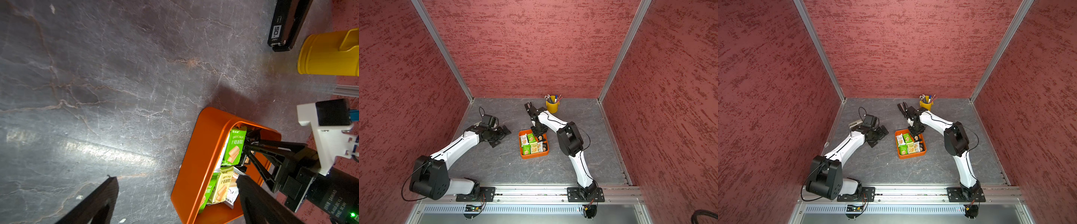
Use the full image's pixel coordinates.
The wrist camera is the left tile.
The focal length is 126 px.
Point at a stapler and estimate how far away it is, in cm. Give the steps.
Pixel: (286, 24)
Endpoints: (272, 20), (301, 27)
Size in the image = √((301 − 272)² + (27 − 20)²) = 30 px
True size ≈ 5.1 cm
Distance = focal length × true size ÷ size in the image = 126 × 5.1 ÷ 30 = 21.4 cm
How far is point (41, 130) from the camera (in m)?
0.117
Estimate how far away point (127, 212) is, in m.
0.192
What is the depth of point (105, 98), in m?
0.136
